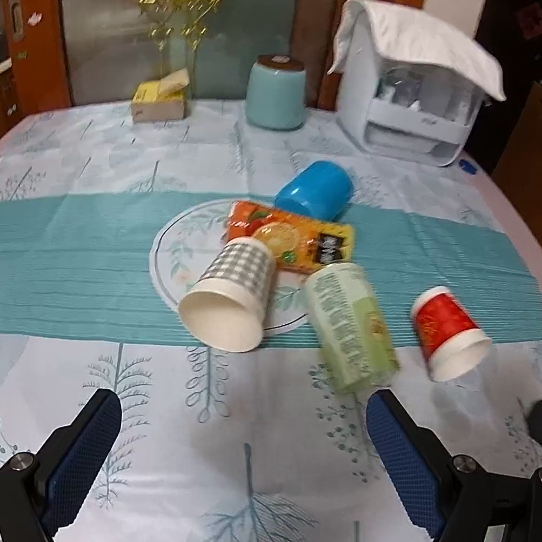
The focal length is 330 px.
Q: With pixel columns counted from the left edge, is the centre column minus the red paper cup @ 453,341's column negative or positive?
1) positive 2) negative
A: 2
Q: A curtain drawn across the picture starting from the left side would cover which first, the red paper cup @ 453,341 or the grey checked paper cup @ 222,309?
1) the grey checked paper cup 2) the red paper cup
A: 1
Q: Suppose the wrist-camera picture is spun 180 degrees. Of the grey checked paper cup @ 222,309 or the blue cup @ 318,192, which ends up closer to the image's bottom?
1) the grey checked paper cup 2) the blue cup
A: 2
